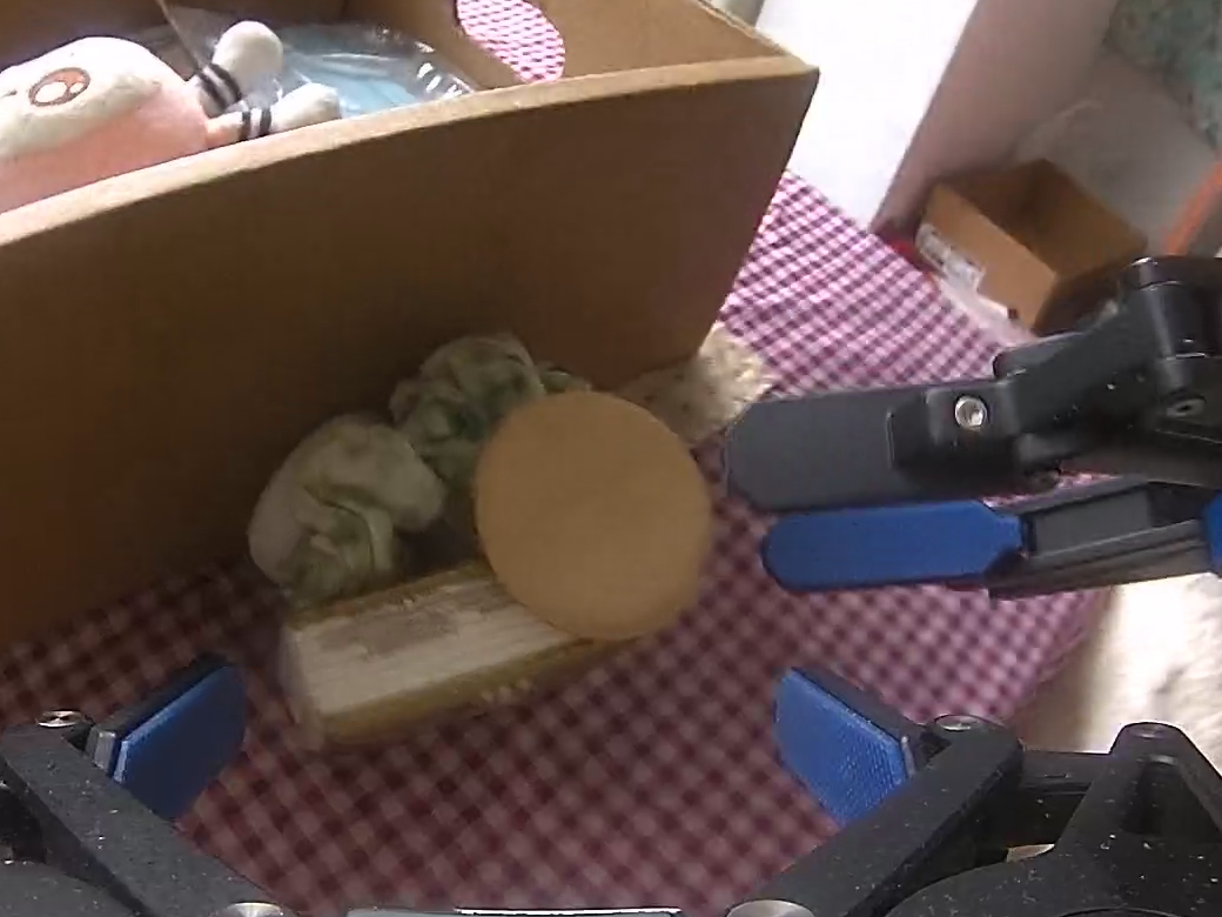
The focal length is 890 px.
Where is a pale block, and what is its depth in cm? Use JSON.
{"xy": [440, 654], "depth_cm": 14.8}
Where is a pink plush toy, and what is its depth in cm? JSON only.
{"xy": [75, 125], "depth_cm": 20.5}
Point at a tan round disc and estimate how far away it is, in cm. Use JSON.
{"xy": [592, 519], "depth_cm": 16.3}
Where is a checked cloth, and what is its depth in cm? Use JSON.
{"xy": [628, 818], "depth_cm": 18.8}
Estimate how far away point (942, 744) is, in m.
0.089
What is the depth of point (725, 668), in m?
0.218
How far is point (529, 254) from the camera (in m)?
0.195
